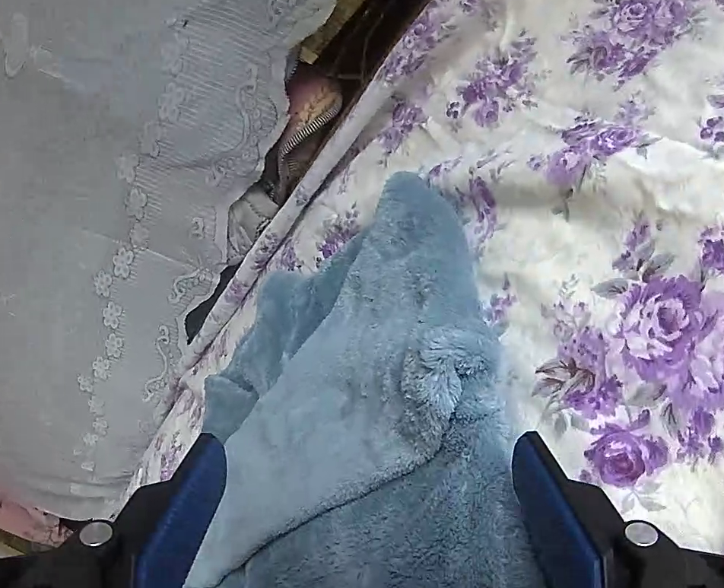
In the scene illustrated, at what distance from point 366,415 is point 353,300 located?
8.1 centimetres

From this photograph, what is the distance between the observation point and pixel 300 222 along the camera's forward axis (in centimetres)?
40.6

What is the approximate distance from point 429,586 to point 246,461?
0.180 meters

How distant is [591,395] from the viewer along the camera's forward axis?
0.383 ft

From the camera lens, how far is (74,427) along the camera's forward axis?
85.7 cm

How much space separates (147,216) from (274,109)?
259 mm

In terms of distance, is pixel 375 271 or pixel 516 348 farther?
pixel 375 271

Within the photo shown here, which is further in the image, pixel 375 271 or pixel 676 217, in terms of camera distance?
pixel 375 271

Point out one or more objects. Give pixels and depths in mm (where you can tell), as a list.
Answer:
- purple-rose sheet (711, 143): 109 mm
- lace-covered cushion (65, 166)
- fleecy garment (369, 485): 166 mm

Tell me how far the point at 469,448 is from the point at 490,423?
10mm

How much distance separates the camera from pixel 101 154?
22.56 inches

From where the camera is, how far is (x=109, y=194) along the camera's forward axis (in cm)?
61.5

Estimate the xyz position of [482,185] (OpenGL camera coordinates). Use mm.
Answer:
(56, 51, -210)

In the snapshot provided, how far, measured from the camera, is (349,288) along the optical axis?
0.263m

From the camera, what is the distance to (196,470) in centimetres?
9.7

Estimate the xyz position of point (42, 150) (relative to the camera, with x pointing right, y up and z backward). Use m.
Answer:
(-0.483, 0.223, -0.564)

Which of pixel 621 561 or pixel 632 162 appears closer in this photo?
pixel 621 561

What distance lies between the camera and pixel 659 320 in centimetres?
10.7
